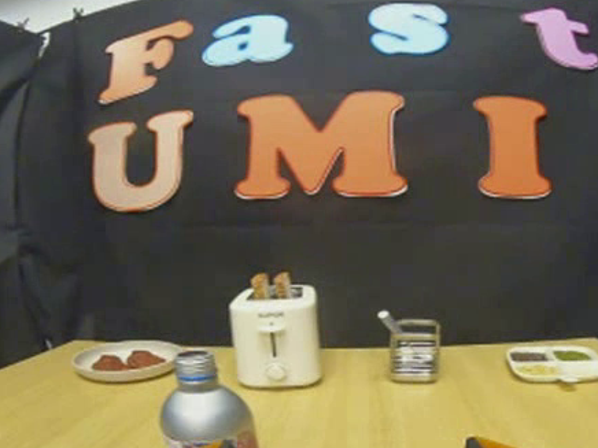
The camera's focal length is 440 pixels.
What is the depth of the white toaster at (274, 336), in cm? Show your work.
True size ≈ 13.8 cm
Edges: (232, 339), (317, 335)
Apparent size = √((317 − 232)² + (339 − 335)²) = 85 px
Distance from the camera = focal length × true size / apparent size = 440 × 13.8 / 85 = 71.4 cm
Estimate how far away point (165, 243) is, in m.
0.95
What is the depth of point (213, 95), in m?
0.89
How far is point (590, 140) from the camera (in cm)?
80.0
